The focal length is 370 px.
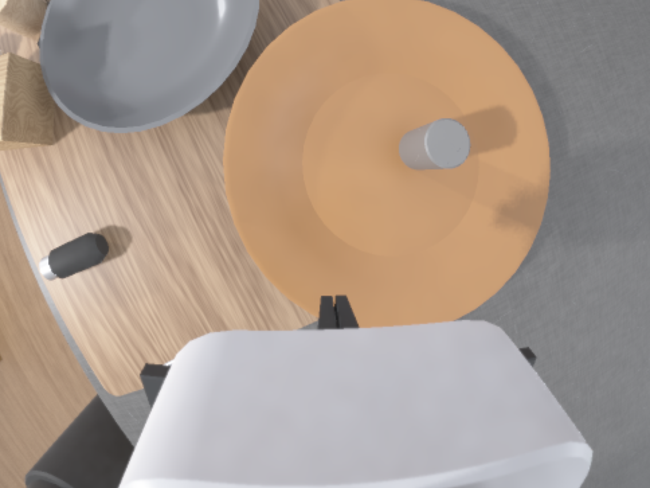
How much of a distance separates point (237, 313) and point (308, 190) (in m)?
0.09

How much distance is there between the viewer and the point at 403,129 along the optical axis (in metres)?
0.21

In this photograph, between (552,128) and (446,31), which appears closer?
(446,31)

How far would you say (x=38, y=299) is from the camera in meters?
0.96

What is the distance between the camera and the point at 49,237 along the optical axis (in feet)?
0.68

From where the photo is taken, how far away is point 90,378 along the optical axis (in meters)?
0.23

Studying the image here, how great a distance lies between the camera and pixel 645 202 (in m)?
0.23

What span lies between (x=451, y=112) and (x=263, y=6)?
13.2 cm

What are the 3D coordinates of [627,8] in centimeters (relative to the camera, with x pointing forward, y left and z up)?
(20.4, -27.5, 19.6)

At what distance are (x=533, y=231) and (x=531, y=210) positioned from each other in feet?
0.04

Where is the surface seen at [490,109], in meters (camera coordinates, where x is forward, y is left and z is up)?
(0.202, -0.103, 0.080)

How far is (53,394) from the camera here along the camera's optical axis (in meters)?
1.03

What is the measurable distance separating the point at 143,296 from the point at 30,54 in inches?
7.77

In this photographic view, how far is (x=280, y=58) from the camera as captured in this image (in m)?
0.18

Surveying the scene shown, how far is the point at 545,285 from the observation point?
23.9 cm
